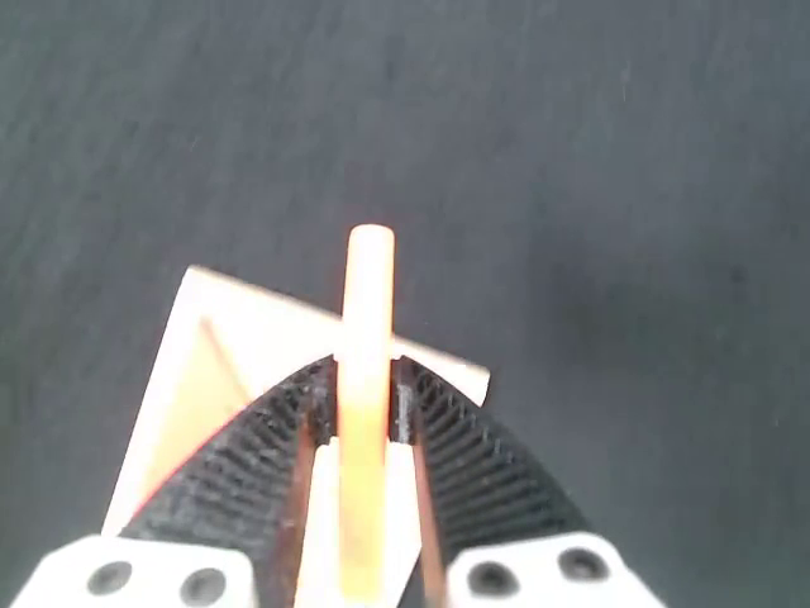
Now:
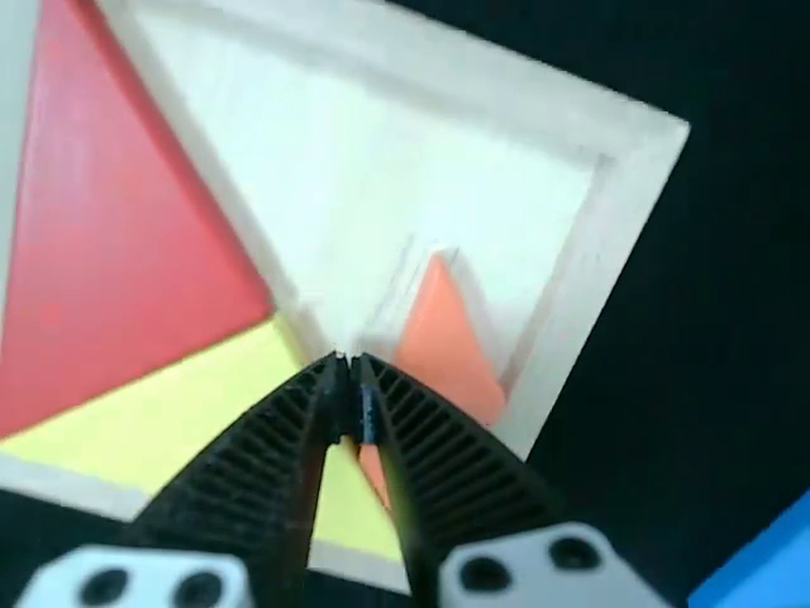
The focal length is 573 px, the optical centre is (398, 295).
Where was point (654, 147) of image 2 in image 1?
[479, 392]
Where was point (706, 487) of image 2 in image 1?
hidden
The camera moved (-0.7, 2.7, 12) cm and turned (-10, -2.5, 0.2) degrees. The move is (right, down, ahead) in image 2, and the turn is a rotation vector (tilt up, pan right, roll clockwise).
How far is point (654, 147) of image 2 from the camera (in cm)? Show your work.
In image 1: (479, 392)
Lens distortion: small
With the camera's turn undone = (479, 392) rotated by (10, 2.5, -0.2) degrees = (504, 291)
Disparity in x = 504 - 654 = -150 px
Pixels from centre = 504 - 398 = 106 px
Depth = (focal length * move right - pixels from centre * move ahead) / disparity = (573 * (-0.7) - 106 * 12) / (-150) = (-401.1 - 1272) / (-150) = -1673.1 / (-150) = 11.2 cm
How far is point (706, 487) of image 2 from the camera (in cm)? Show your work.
In image 1: hidden, so can't triangulate
Depth: about 14.0 cm
